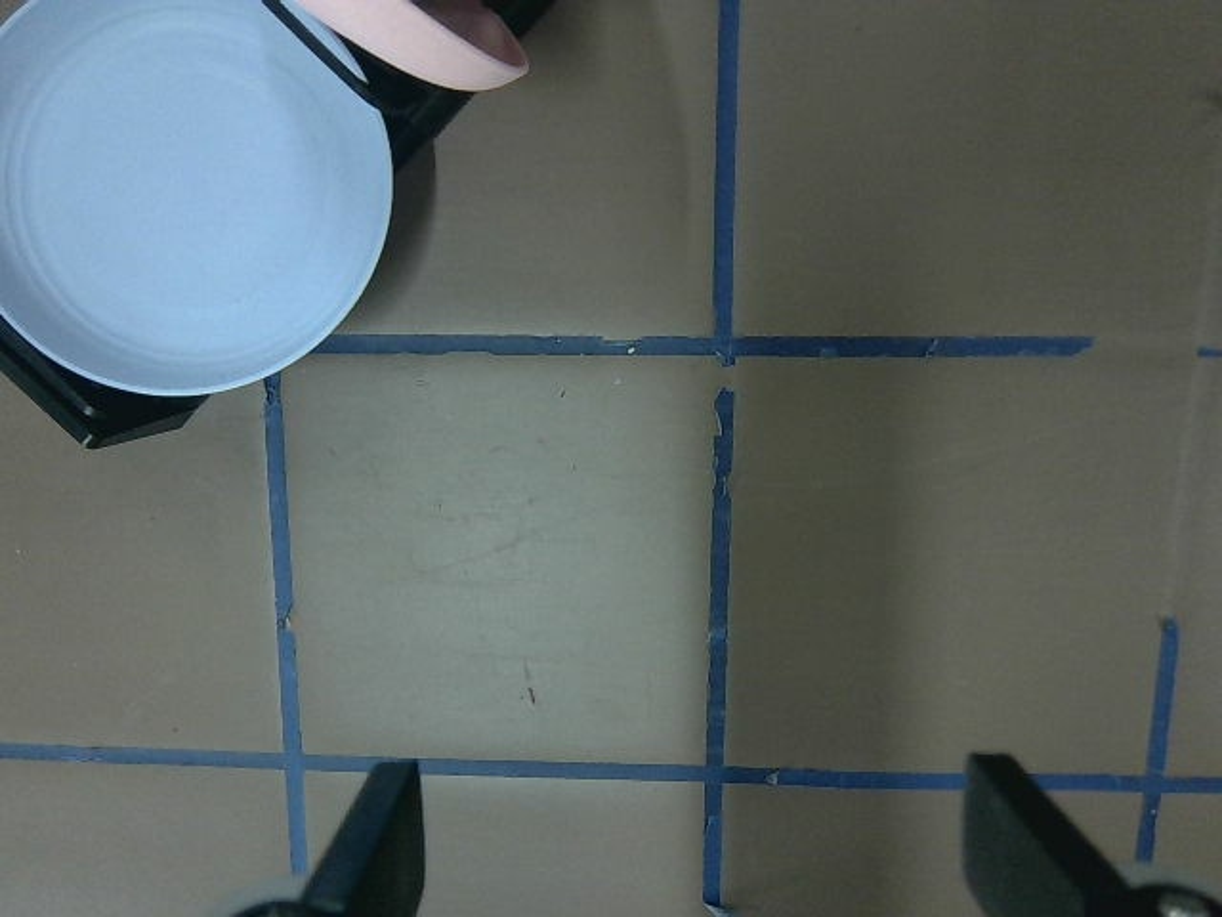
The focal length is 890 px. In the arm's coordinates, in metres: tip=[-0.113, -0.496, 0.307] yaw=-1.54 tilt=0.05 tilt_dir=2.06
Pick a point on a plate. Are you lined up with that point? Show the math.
Plate: pixel (197, 176)
Spot straight below the gripper: (668, 490)
Gap right in the image ≈ -0.233 m
Gap up in the image ≈ 0.167 m
Image right, in the arm's axes = (cos(yaw), sin(yaw)) = (cos(-1.54), sin(-1.54)) = (0.031, -1.000)
Image up, in the arm's axes = (-sin(yaw), cos(yaw)) = (1.000, 0.031)
Move = gap right × image right + gap up × image up = -0.233 × (0.031, -1.000) + 0.167 × (1.000, 0.031) = (0.160, 0.238) m
Goal = tip + move = (-0.113, -0.496) + (0.160, 0.238) = (0.047, -0.258) m
Distance to move = √(0.160² + 0.238²) = 0.287 m
Lined up (within 0.02 m)? 0.287 ≥ 0.02, so no
